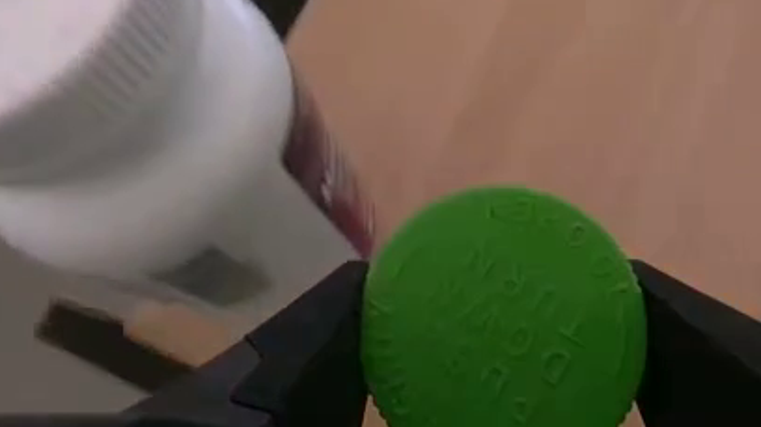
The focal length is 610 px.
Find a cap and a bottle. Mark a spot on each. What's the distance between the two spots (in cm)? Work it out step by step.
Cap: pixel (504, 338), depth ≈ 8.8 cm
Bottle: pixel (66, 69), depth ≈ 7.9 cm
Gap across the image ≈ 7.0 cm
Depth gap = 8.8 − 7.9 = 0.9 cm
Distance = √(gap across the image² + depth gap²) = √(7.0² + 0.9²) = 7.1 cm
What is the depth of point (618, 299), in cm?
8.8
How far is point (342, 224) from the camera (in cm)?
15.9
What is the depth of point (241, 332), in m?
0.195
